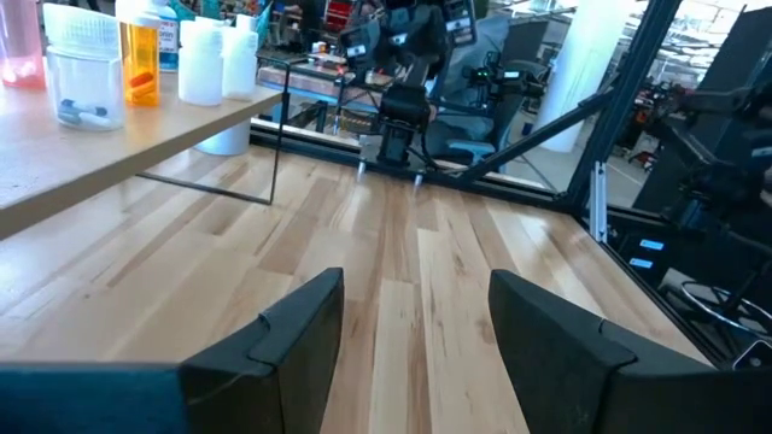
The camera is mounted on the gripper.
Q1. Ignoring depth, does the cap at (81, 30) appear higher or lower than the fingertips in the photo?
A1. In the photo, the cap at (81, 30) appears higher than the fingertips.

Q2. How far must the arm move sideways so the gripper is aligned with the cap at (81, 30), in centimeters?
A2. Close to 17.4 cm left.

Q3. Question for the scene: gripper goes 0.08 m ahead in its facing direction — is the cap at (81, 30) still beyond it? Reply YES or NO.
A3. YES

